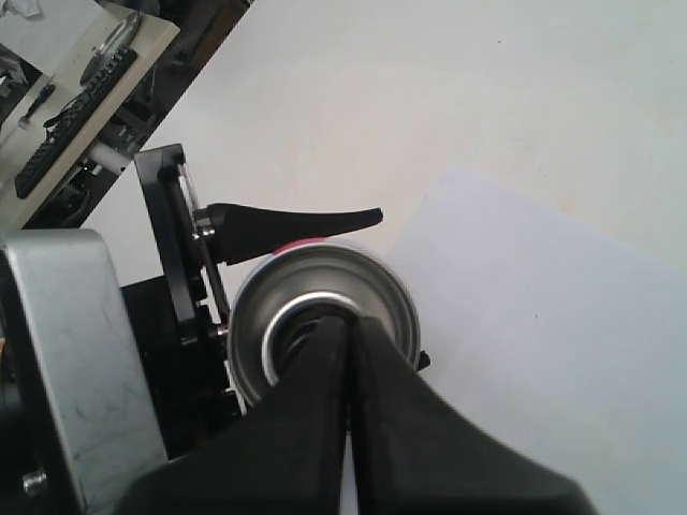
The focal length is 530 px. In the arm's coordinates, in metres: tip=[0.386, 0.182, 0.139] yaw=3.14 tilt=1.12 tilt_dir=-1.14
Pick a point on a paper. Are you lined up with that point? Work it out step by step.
Paper: at (554, 329)
Spot straight below the gripper: (586, 486)
Gap right in the picture ~ 0.001 m
Gap up in the picture ~ 0.071 m
Picture right, in the arm's axes = (cos(yaw), sin(yaw)) = (cos(3.14), sin(3.14)) = (-1.000, 0.002)
Picture up, in the arm's axes = (-sin(yaw), cos(yaw)) = (-0.002, -1.000)
Move = gap right * picture right + gap up * picture up = 0.001 * (-1.000, 0.002) + 0.071 * (-0.002, -1.000) = (-0.001, -0.071) m
Goal = tip + move = (0.386, 0.182) + (-0.001, -0.071) = (0.385, 0.111) m
Length of the move = sqrt((-0.001)**2 + (-0.071)**2) = 0.071 m
Lined up (within 0.02 m)? 0.071 >= 0.02, so no
